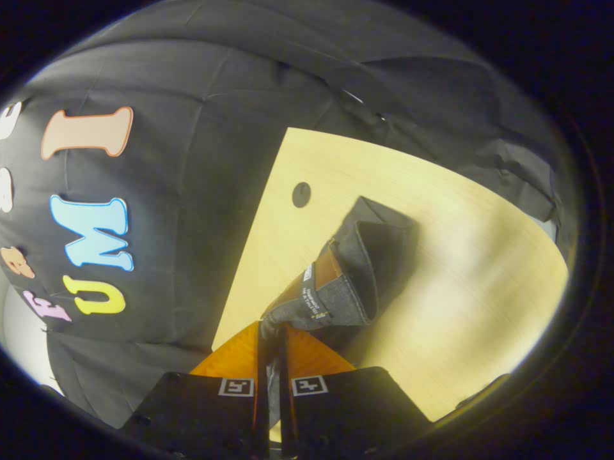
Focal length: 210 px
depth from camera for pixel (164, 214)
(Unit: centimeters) 49.5
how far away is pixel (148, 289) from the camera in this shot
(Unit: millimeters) 568
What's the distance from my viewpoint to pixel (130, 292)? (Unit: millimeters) 524
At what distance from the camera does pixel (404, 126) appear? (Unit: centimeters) 57.1
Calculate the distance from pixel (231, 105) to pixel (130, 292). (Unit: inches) 30.3
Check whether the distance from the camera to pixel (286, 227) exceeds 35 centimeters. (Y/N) Y
